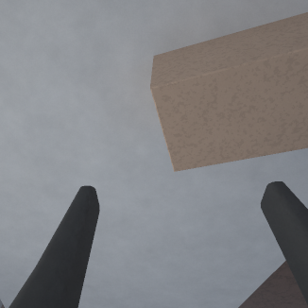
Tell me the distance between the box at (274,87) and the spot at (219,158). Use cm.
5.9 cm
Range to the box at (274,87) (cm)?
14.2 cm
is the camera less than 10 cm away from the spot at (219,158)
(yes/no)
No
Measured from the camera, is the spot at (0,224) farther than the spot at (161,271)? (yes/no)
No
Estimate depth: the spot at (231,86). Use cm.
14.2 cm
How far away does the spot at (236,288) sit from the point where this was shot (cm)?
46.5 cm
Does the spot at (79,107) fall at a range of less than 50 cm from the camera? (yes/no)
Yes
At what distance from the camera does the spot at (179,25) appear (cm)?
19.1 cm
